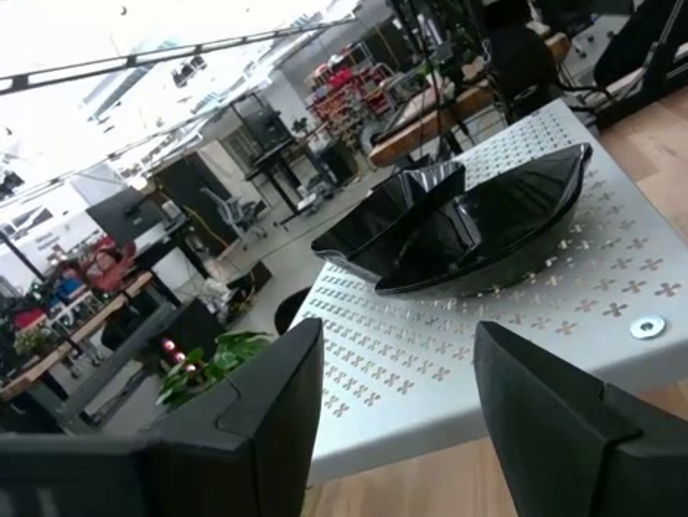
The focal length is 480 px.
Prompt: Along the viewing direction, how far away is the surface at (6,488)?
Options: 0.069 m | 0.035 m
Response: 0.035 m

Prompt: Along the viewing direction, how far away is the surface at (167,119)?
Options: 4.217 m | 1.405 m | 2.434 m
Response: 4.217 m

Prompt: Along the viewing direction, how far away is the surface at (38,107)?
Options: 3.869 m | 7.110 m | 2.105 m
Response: 3.869 m

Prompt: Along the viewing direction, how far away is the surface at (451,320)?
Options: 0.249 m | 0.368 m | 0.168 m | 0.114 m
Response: 0.249 m

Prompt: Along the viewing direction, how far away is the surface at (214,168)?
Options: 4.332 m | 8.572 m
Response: 4.332 m

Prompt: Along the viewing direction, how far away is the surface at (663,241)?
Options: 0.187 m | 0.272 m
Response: 0.187 m

